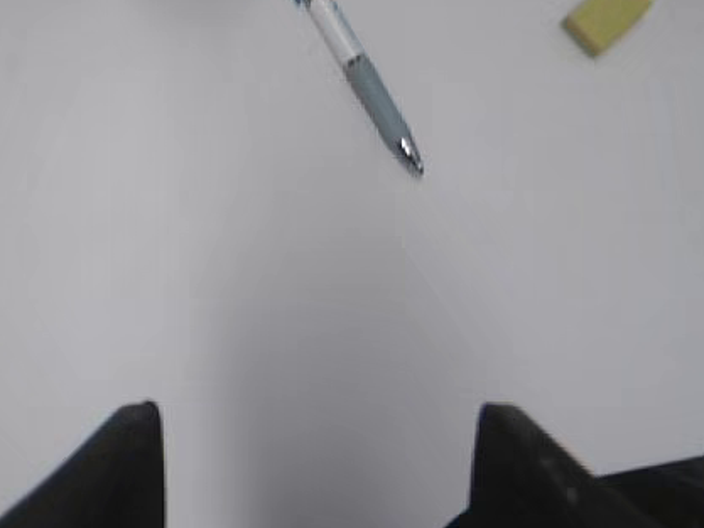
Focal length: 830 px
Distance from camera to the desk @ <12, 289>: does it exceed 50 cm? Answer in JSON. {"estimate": false}
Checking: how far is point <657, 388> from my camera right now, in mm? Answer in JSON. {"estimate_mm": 362}
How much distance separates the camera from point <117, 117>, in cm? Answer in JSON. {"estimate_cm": 34.0}
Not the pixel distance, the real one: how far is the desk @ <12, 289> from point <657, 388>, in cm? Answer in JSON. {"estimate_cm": 27.1}
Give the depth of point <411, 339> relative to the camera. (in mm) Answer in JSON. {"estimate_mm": 350}
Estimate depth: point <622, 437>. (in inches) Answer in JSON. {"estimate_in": 14.1}
